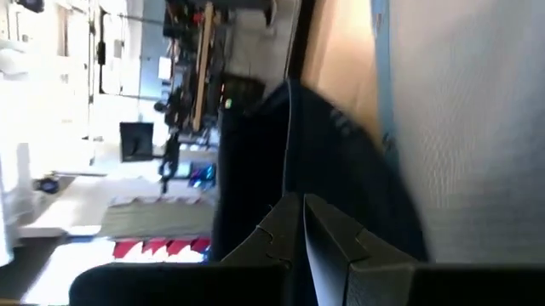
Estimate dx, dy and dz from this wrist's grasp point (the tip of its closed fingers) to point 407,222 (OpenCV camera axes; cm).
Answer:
(8.5, 2.8, 8.7)

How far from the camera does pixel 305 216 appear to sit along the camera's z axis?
9.1cm

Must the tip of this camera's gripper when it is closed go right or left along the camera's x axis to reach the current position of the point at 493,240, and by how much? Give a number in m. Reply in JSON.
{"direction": "right", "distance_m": 0.114}

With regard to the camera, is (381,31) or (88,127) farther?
(88,127)

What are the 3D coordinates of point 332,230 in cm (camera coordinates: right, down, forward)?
(1.5, 1.9, 7.1)

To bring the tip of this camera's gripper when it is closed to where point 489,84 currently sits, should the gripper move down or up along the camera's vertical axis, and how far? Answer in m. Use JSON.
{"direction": "up", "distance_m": 0.062}

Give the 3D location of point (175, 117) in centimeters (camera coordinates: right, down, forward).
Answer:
(-114.9, -44.6, 320.1)

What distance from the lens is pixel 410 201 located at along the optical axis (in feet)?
0.672

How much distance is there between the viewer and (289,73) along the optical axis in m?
0.418

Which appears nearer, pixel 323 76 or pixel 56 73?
pixel 323 76

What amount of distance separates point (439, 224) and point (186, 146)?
3535 mm

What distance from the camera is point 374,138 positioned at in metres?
0.254

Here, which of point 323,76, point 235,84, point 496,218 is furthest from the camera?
point 235,84

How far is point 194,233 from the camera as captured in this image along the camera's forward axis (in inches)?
148.70

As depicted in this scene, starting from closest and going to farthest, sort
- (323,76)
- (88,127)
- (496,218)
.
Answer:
(496,218)
(323,76)
(88,127)

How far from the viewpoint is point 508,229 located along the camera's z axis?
0.484 feet

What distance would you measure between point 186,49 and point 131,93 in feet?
3.352

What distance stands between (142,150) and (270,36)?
76.32 inches

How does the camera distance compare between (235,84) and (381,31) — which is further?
(235,84)

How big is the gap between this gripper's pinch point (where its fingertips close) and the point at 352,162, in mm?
122

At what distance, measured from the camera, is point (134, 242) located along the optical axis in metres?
3.627

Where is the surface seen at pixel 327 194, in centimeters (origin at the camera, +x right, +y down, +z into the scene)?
(4.0, 2.9, 20.8)

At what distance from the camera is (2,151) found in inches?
119.12

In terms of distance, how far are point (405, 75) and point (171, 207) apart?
4302 millimetres

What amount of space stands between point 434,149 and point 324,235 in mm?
160

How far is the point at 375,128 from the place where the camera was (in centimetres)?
25.2

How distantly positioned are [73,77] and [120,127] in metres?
1.159
